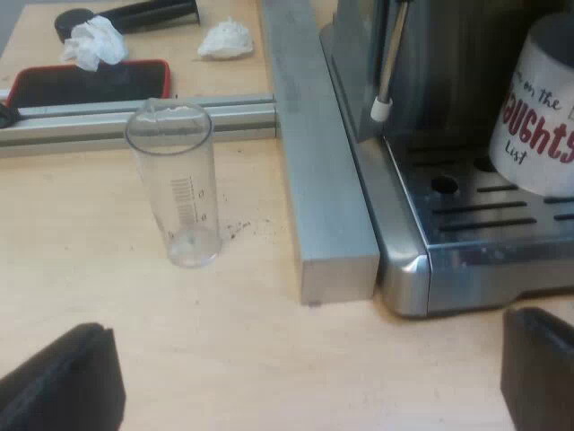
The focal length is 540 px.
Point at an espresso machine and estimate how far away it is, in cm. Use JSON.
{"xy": [408, 269], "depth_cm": 34.5}
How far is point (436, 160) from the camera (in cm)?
40.2
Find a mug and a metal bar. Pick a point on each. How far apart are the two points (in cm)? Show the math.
Mug: at (538, 117), depth ≈ 34.2 cm
Metal bar: at (314, 162), depth ≈ 41.1 cm
Gap across the image ≈ 13.8 cm
Depth gap = 41.1 − 34.2 = 6.9 cm
Total distance = √(gap across the image² + depth gap²) = √(13.8² + 6.9²) = 15.4 cm
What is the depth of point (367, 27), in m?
0.381
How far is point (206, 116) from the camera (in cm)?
33.9
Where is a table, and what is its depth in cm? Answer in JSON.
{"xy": [179, 314], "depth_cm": 37.7}
